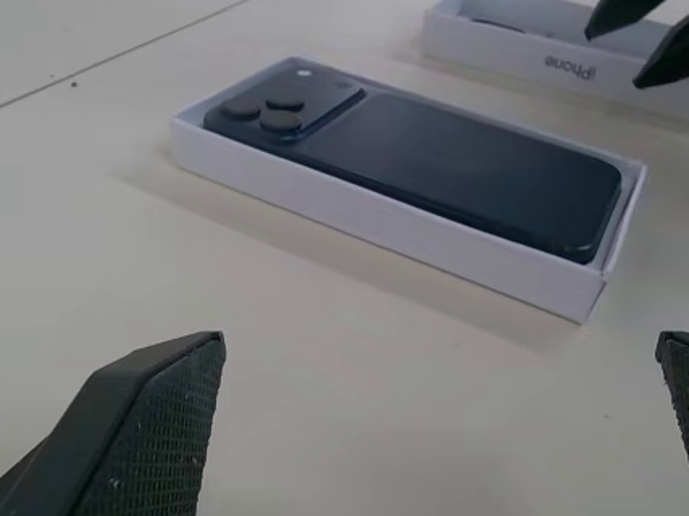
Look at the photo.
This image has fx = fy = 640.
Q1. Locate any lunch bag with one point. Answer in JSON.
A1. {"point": null}

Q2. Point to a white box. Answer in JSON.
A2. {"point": [354, 207]}

